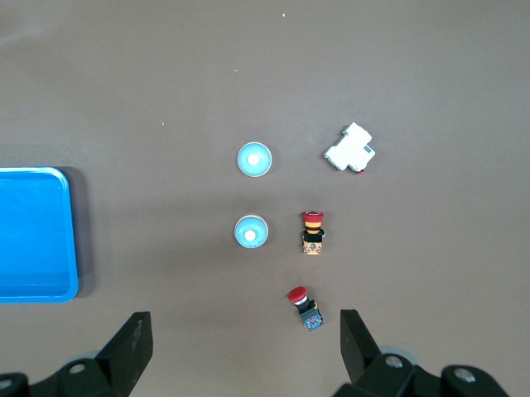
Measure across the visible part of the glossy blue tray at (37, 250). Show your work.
Real size ≈ 26.2 cm
Edge pixels: (38, 167), (38, 302)
Size in the image = 302 - 167 = 135 px
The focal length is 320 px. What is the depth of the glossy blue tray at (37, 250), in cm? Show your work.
Distance from the camera = focal length · real size / size in the image = 320 · 26.2 / 135 = 62.1 cm
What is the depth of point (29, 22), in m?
0.581
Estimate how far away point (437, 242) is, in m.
0.607
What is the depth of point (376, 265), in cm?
61.8
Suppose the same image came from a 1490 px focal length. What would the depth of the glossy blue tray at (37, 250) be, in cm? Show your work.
Distance from the camera = focal length · real size / size in the image = 1490 · 26.2 / 135 = 289.2 cm
